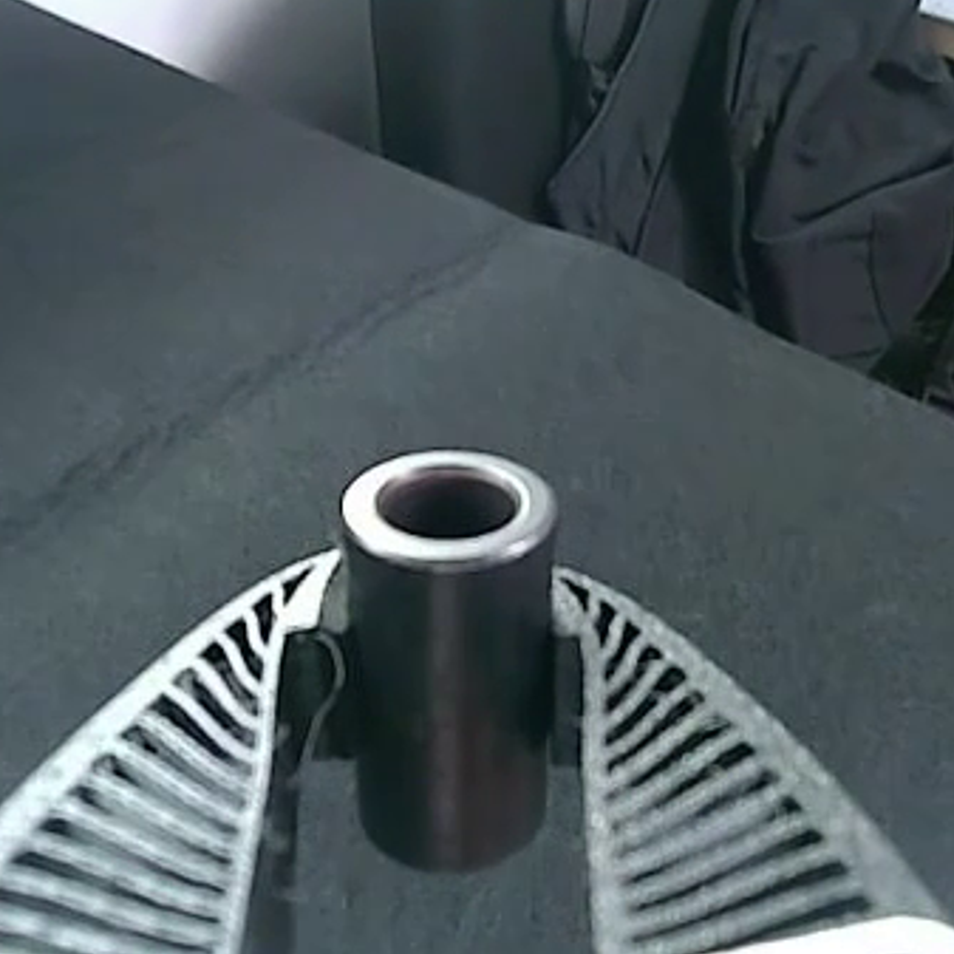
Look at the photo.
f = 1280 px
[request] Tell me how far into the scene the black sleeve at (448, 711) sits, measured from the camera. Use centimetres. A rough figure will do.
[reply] 12 centimetres
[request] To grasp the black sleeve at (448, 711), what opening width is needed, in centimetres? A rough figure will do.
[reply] 2 centimetres
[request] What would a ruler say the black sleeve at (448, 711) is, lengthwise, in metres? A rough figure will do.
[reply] 0.04 metres
